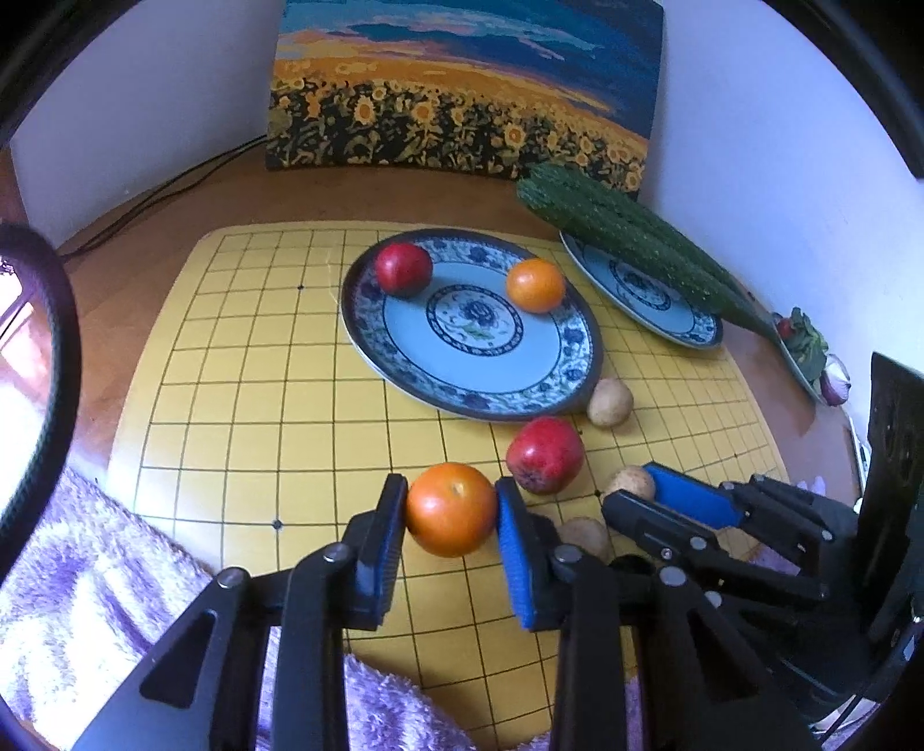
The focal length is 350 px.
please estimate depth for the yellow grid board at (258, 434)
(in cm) About 14 cm
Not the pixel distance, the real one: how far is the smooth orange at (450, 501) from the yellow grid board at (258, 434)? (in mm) About 92 mm
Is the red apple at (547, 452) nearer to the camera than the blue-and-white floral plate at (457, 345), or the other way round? The red apple
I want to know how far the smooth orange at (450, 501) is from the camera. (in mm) About 100 mm
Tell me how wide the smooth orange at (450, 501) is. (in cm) About 3 cm
